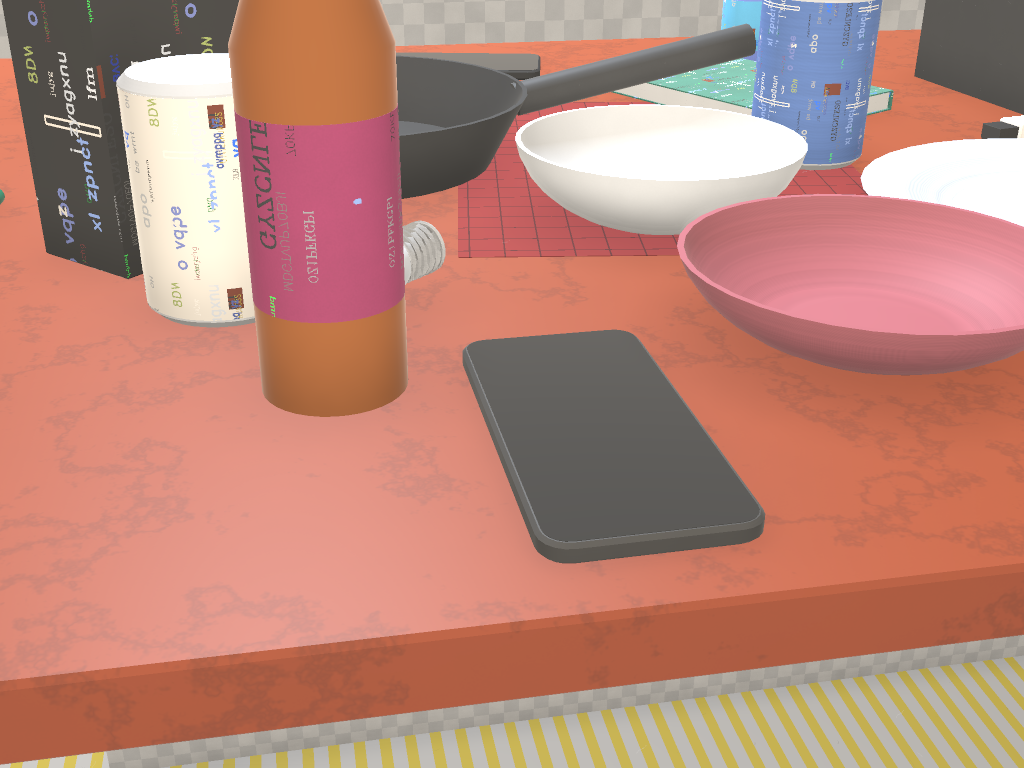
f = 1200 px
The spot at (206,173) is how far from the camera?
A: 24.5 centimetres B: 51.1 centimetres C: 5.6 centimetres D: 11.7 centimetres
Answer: B
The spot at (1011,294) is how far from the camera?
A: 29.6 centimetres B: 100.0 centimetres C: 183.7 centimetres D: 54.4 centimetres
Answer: D
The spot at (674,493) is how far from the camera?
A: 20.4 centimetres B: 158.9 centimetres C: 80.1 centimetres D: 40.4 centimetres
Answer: D
